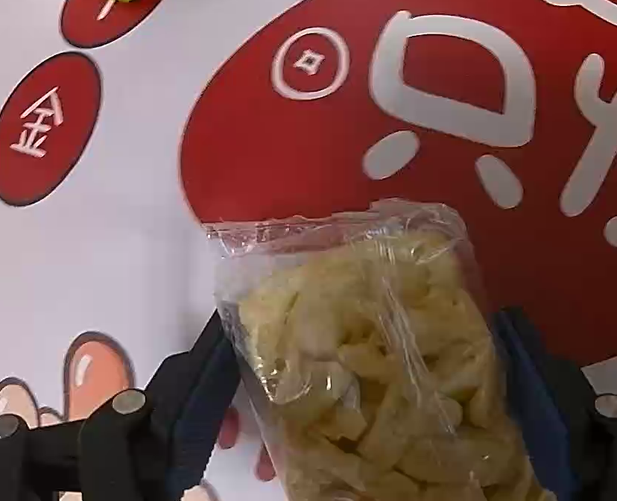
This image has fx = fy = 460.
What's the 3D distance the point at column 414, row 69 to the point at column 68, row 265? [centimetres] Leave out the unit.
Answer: 13.2
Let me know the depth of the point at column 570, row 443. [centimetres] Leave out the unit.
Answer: 6.4
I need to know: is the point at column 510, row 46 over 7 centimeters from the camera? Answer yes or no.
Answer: Yes
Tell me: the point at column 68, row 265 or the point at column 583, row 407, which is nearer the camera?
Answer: point at column 583, row 407
